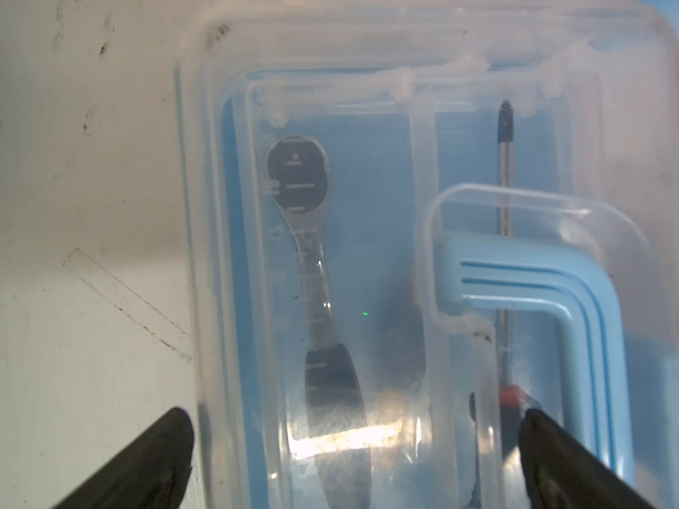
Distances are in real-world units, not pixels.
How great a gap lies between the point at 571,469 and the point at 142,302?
0.214m

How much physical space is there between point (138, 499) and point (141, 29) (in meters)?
0.227

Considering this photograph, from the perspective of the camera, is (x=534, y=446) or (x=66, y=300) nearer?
(x=534, y=446)

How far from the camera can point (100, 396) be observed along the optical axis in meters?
0.205

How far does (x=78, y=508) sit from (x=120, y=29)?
0.230m

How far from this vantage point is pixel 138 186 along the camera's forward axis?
0.203 meters

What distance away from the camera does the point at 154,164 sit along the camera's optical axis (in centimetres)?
20.3

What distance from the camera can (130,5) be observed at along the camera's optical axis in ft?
0.651

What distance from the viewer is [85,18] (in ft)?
0.647

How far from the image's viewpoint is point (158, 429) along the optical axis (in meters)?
0.087

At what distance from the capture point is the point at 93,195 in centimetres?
20.1

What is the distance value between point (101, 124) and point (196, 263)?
9.5 cm

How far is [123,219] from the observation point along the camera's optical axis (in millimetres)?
203

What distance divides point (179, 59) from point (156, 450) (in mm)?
201

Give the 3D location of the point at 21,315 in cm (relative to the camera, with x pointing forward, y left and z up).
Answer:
(20.1, 18.1, -3.2)

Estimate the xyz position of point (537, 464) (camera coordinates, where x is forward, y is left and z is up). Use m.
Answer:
(0.085, -0.051, -0.051)

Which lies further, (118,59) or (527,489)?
(118,59)

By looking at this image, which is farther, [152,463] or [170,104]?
[170,104]

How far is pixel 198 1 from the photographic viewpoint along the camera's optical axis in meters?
0.201

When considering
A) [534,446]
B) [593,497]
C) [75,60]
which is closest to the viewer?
[593,497]

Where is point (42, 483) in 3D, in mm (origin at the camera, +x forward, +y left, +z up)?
(204, 169, -122)

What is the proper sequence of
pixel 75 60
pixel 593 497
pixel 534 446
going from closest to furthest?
pixel 593 497 → pixel 534 446 → pixel 75 60
